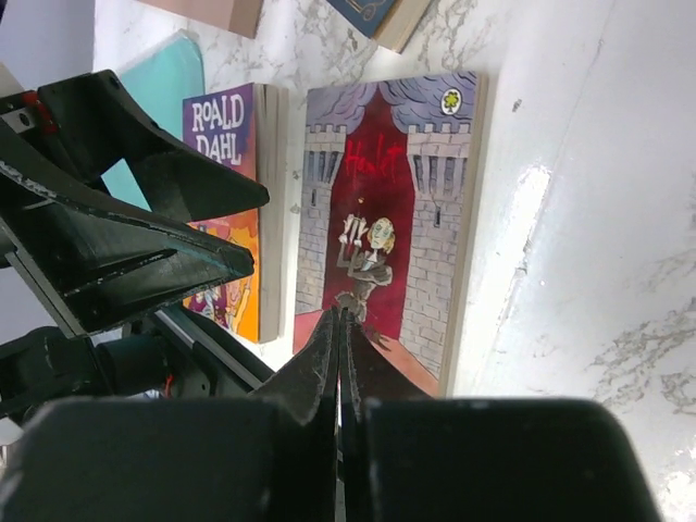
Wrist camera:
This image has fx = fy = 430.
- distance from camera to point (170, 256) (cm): 19.3
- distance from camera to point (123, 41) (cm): 48.0
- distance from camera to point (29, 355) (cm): 36.9
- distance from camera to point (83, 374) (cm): 38.0
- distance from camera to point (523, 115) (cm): 20.9
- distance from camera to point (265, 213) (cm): 32.0
